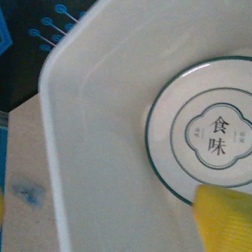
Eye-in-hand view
Euclidean distance, fingertips → the grey-motif plate at <217, 138>?
23.2 cm away.
